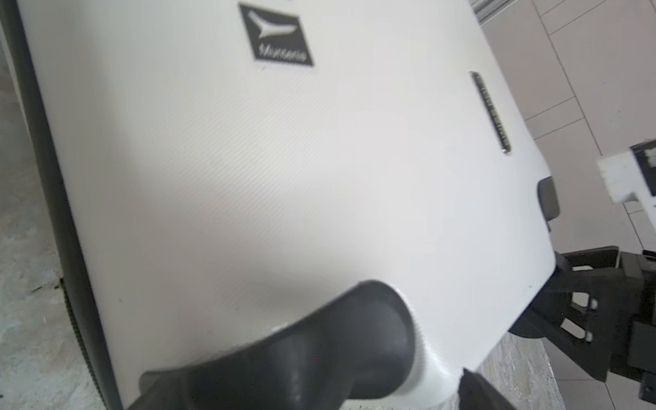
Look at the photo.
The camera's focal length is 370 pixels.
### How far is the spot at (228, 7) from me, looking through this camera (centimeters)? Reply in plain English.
From the viewpoint of this photo, the spot at (228, 7) is 11.4 cm away.

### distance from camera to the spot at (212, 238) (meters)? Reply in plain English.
Relative to the camera, the spot at (212, 238) sits at a depth of 0.097 m.

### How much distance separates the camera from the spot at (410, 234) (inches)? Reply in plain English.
The spot at (410, 234) is at a depth of 5.5 in.

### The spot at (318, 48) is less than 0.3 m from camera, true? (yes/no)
Yes

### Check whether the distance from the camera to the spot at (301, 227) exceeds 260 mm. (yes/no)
No

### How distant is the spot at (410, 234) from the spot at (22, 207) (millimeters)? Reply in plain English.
As the crow flies, the spot at (22, 207) to the spot at (410, 234) is 251 mm.

